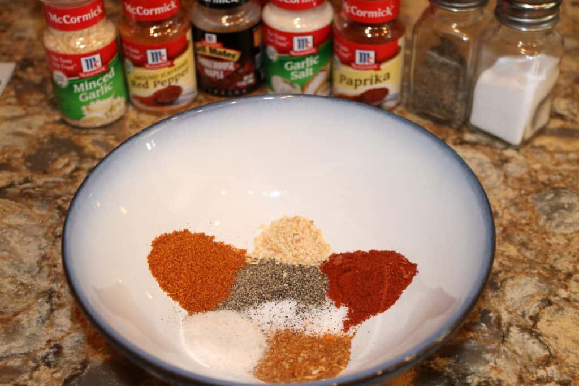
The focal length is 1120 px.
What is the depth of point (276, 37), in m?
0.647
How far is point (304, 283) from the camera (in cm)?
54.9
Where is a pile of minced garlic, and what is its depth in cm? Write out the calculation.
Position in the image: (291, 242)
Edge pixels: (254, 241), (329, 244)
Apparent size = sqrt((329 - 254)^2 + (244 - 241)^2) = 75 px
Actual size ≈ 3.8 cm
Distance from the camera = focal length * actual size / apparent size = 1120 * 3.8 / 75 = 56.7 cm
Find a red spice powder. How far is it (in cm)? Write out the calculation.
Position in the image: (194, 268)
Edge pixels: (149, 254), (234, 281)
Apparent size = sqrt((234 - 149)^2 + (281 - 254)^2) = 89 px
Actual size ≈ 4.4 cm
Distance from the camera = focal length * actual size / apparent size = 1120 * 4.4 / 89 = 55.4 cm
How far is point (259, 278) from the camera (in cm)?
55.2
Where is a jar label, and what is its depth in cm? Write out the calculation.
Position in the image: (89, 83)
Edge pixels: (48, 63), (125, 102)
Apparent size = sqrt((125 - 48)^2 + (102 - 63)^2) = 86 px
Actual size ≈ 5.0 cm
Distance from the camera = focal length * actual size / apparent size = 1120 * 5.0 / 86 = 65.1 cm
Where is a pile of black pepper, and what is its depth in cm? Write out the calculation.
Position in the image: (276, 285)
Edge pixels: (217, 306), (327, 281)
Apparent size = sqrt((327 - 217)^2 + (306 - 281)^2) = 113 px
Actual size ≈ 5.5 cm
Distance from the camera = focal length * actual size / apparent size = 1120 * 5.5 / 113 = 54.5 cm
